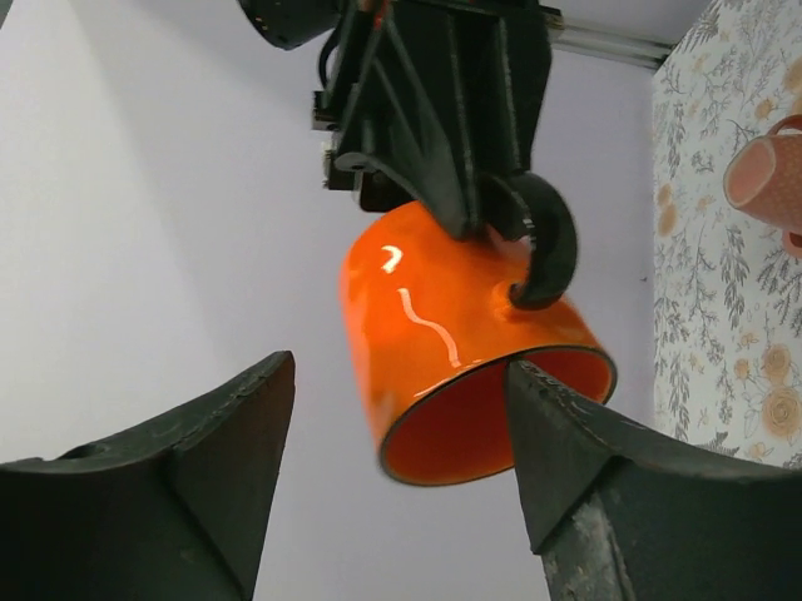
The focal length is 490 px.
How far left or right should I steer the arm to line up with the mug at column 435, row 331 (cm)? Answer: 1.1 centimeters right
Ignoring left-right and up-down, how far ahead of the fingers along the gripper's pointing direction is the mug at column 435, row 331 (cm)? Answer: 0.6 centimeters
